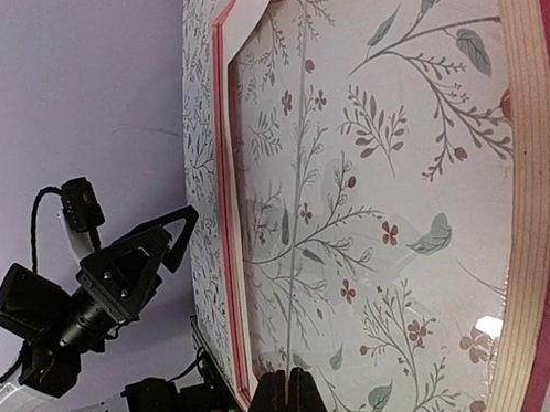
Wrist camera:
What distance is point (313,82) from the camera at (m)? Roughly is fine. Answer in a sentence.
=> Along the camera's viewing axis, point (313,82) is 0.23 metres out.
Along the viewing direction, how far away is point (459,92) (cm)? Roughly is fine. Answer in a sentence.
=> Point (459,92) is at a depth of 13 centimetres.
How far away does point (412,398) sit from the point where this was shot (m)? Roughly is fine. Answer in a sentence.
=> The z-distance from the camera to point (412,398) is 0.17 metres.
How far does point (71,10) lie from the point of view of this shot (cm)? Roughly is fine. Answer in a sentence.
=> From the lens, point (71,10) is about 54 centimetres away.
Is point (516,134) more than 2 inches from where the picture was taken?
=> yes
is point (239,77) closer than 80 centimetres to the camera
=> yes
